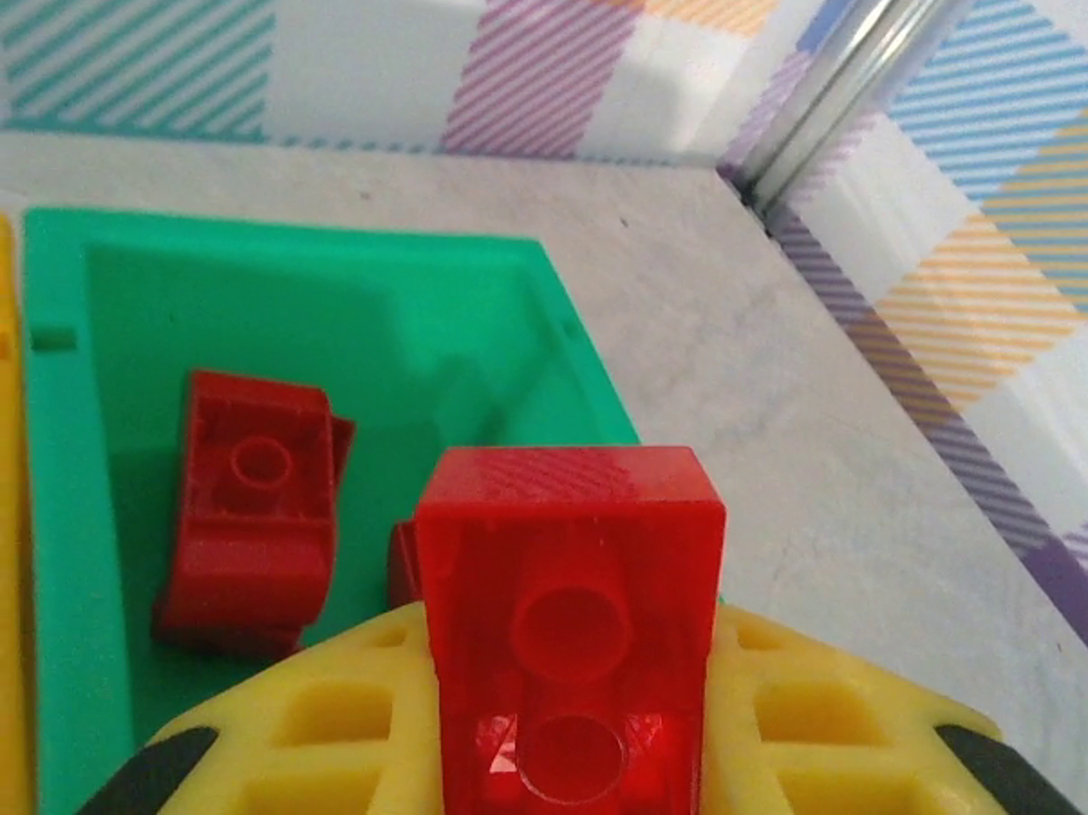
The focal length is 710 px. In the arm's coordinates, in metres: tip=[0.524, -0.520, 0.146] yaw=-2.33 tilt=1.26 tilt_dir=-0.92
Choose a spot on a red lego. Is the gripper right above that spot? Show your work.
Red lego: at (570, 626)
Where the gripper would land: (574, 652)
Offset right in the image: about -0.011 m
Offset up in the image: about -0.007 m, after correcting for the viewing angle (in raw pixels, the point is above the landing spot)
Image right, in the arm's axes = (cos(yaw), sin(yaw)) = (cos(-2.33), sin(-2.33)) = (-0.688, -0.725)
Image up, in the arm's axes = (-sin(yaw), cos(yaw)) = (0.725, -0.688)
Move = offset right * image right + offset up * image up = -0.011 * (-0.688, -0.725) + (-0.007) * (0.725, -0.688) = (0.002, 0.013) m
Target = tip + move = (0.524, -0.520) + (0.002, 0.013) = (0.526, -0.507) m
Length of the move = sqrt(0.002^2 + 0.013^2) = 0.013 m
Lined up (within 0.02 m)? 0.013 < 0.02, so yes
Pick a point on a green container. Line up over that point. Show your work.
Green container: at (454, 335)
Where the gripper would land: (574, 652)
Offset right in the image: about -0.009 m
Offset up in the image: about 0.116 m
Image right, in the arm's axes = (cos(yaw), sin(yaw)) = (cos(-2.33), sin(-2.33)) = (-0.688, -0.725)
Image up, in the arm's axes = (-sin(yaw), cos(yaw)) = (0.725, -0.688)
Move = offset right * image right + offset up * image up = -0.009 * (-0.688, -0.725) + 0.116 * (0.725, -0.688) = (0.090, -0.073) m
Target = tip + move = (0.524, -0.520) + (0.090, -0.073) = (0.614, -0.593) m
Length of the move = sqrt(0.090^2 + (-0.073)^2) = 0.116 m
Lined up before moving (within 0.02 m)? 0.116 >= 0.02, so no
